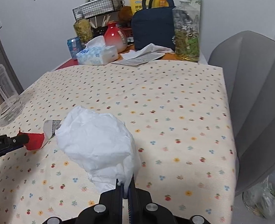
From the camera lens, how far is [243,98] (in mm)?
477

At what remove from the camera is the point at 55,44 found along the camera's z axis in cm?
100.8

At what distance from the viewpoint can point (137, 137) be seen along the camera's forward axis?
0.755 feet

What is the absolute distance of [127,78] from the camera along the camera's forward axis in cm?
39.6

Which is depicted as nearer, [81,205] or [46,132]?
[81,205]

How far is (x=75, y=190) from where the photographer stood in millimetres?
168

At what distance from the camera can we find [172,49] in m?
0.539

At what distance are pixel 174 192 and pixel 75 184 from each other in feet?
0.433

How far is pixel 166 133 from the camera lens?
0.231 m

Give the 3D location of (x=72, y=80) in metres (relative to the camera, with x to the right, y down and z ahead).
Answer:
(-0.207, -0.110, 0.452)

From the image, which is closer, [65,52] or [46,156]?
[46,156]

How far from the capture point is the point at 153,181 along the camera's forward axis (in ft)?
0.560

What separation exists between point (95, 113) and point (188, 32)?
1.420 feet

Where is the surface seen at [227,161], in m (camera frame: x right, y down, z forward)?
(0.132, 0.064, 0.179)

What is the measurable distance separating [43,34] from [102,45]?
2.968 ft

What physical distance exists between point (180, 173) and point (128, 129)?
0.112 m

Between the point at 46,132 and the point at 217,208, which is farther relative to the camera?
the point at 46,132
